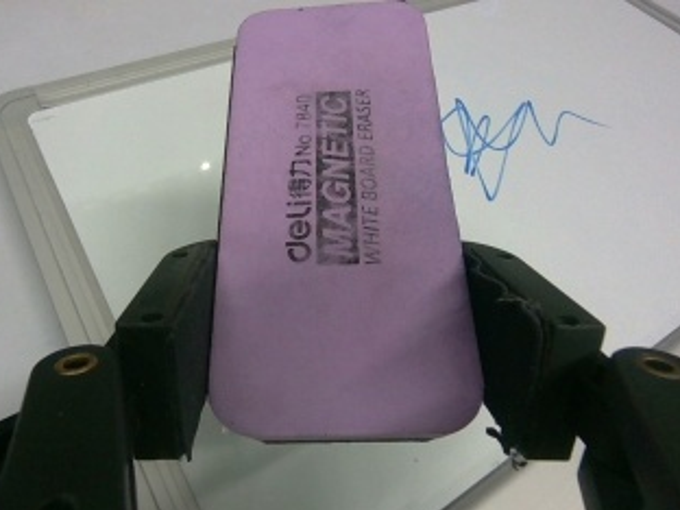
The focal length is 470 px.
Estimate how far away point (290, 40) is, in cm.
13.3
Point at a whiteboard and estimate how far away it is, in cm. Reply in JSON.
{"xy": [611, 195], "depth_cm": 23.8}
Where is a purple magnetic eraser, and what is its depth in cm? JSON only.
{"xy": [345, 351], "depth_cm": 9.0}
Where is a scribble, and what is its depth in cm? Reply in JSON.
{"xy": [489, 142], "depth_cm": 25.0}
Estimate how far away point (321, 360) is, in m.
0.090
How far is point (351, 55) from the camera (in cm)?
12.8
